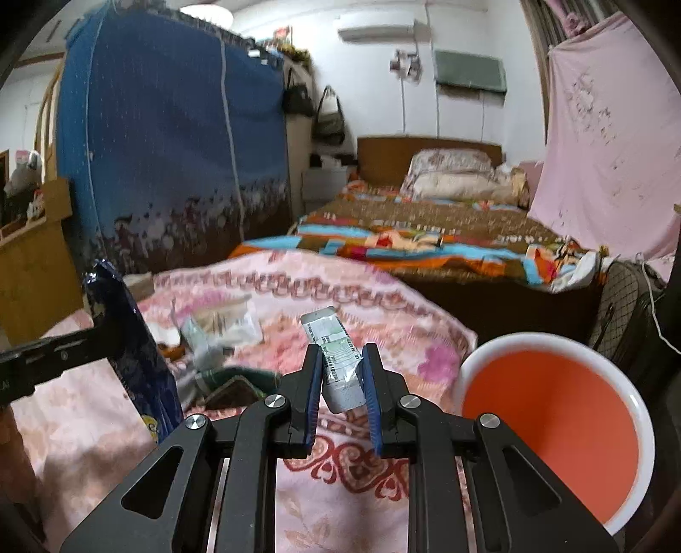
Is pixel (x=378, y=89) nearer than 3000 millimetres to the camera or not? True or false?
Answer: True.
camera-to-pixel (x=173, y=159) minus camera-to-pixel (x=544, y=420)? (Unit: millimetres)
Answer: ~575 millimetres.
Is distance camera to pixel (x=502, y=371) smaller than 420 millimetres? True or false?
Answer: True.
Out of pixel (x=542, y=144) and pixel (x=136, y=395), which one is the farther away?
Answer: Pixel (x=542, y=144).
